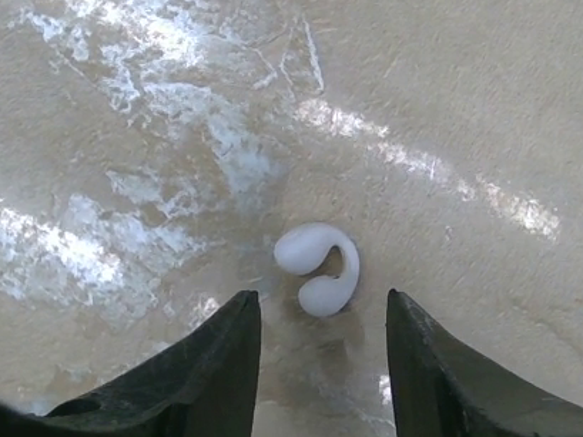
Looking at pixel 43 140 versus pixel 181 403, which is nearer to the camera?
pixel 181 403

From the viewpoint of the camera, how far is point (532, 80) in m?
0.167

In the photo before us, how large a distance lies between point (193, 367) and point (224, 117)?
9.5 centimetres

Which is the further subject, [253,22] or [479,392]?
[253,22]

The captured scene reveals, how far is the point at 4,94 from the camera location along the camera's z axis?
0.172 meters

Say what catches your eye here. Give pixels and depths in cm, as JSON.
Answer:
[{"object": "curled white earbud", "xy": [307, 245], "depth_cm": 17.2}]

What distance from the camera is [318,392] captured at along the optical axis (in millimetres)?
177

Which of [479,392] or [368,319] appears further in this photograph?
[368,319]

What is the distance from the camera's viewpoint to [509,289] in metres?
0.172

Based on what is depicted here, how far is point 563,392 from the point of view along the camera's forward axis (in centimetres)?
17.4

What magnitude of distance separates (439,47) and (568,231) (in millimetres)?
70

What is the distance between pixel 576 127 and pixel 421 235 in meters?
0.058

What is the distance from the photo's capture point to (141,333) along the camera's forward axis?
0.579ft

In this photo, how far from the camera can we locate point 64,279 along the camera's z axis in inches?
6.92

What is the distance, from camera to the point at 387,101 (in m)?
0.168

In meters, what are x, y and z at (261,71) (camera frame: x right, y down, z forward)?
(-0.009, -0.043, 0.169)

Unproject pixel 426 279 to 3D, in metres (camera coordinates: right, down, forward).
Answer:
(0.042, 0.019, 0.173)

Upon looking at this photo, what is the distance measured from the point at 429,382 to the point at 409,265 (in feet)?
0.296
